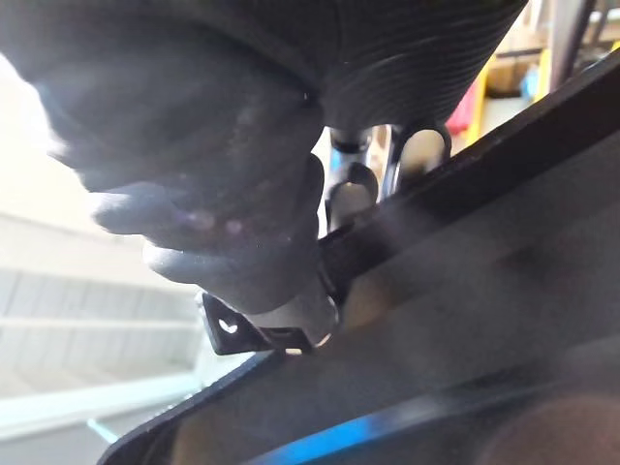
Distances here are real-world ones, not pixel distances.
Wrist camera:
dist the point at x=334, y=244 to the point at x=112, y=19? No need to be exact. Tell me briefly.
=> ~9 cm
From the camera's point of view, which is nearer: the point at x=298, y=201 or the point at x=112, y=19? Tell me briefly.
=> The point at x=112, y=19, I think.
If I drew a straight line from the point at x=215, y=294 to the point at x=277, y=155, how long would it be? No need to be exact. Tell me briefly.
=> Around 4 cm, point to point.
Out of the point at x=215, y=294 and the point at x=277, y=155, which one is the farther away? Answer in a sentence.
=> The point at x=215, y=294 is deeper.
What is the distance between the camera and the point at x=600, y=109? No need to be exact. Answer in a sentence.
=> The depth is 9 cm.
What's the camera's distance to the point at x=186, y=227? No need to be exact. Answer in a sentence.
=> The depth is 6 cm.
